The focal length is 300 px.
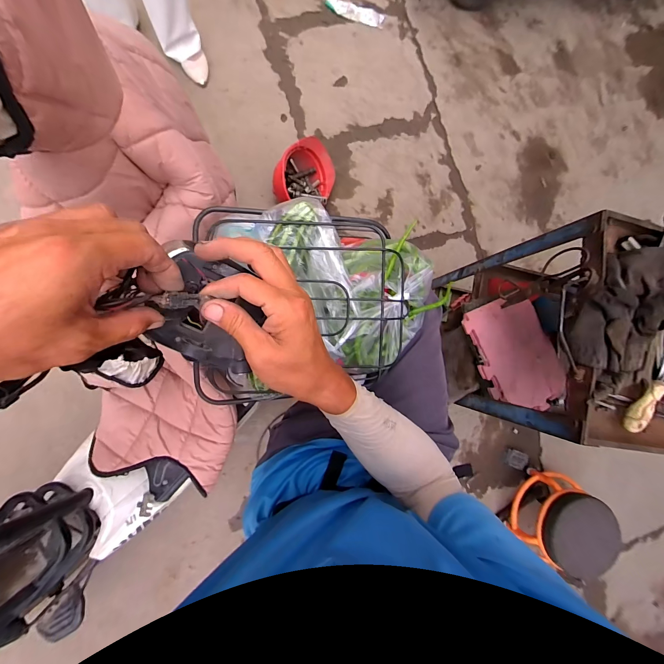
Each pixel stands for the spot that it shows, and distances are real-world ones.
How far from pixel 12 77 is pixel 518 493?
1572 mm

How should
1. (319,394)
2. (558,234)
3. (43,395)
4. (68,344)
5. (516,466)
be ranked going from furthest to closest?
1. (516,466)
2. (43,395)
3. (558,234)
4. (319,394)
5. (68,344)

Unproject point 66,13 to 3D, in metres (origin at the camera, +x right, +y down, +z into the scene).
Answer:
(-0.236, -0.283, 0.269)

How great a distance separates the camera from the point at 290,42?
3.941 ft

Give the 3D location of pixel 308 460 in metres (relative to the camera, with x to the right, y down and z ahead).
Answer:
(-0.040, 0.219, 0.515)

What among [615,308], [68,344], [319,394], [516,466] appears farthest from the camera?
[516,466]

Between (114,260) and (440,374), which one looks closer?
(114,260)

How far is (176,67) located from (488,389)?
1.48m

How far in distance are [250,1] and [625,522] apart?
8.552ft

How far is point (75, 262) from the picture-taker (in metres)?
0.16

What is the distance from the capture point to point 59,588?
751 millimetres

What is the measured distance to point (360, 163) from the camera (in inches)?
48.68

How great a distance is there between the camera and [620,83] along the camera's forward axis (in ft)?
4.48

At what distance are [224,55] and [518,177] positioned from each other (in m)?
1.28

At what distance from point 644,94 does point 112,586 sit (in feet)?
9.29

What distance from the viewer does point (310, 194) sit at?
1.13 m

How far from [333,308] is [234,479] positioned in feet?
3.02

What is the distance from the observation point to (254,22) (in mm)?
1172

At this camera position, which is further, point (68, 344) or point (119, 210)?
point (119, 210)

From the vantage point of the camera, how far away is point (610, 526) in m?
1.01

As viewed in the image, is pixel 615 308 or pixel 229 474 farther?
pixel 229 474

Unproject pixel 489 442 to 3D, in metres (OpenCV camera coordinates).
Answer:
(0.633, 0.444, 1.212)

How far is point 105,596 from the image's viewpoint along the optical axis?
2.917 feet
